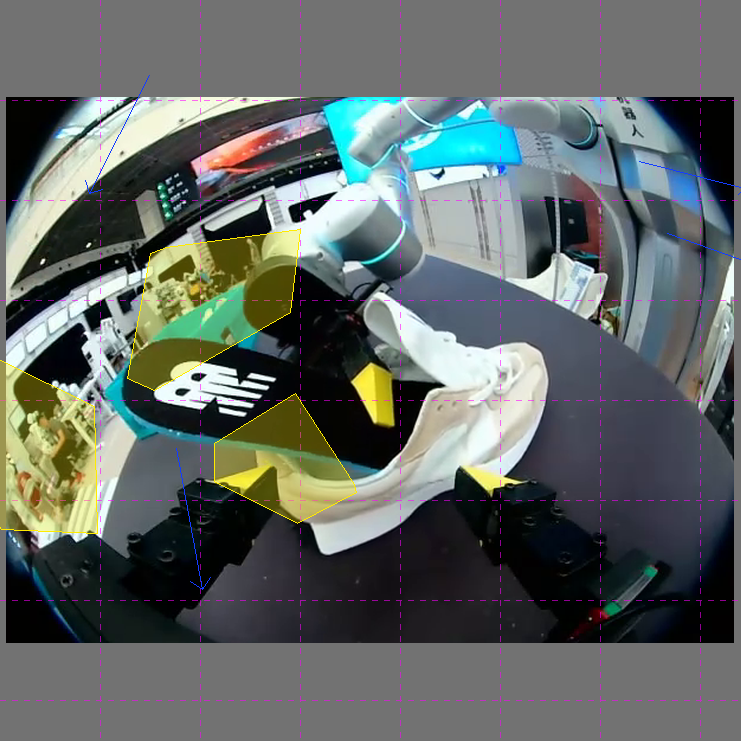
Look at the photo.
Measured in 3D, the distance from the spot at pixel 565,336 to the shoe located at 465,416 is 1 ft.
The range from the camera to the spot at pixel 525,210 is 4 ft.
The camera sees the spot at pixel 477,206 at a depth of 10 ft.
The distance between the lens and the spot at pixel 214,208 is 17 ft.
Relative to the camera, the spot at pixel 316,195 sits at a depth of 20 ft.
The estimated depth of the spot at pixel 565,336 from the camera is 1 ft.
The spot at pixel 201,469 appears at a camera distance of 1 ft.
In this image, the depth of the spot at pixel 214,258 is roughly 19 ft.
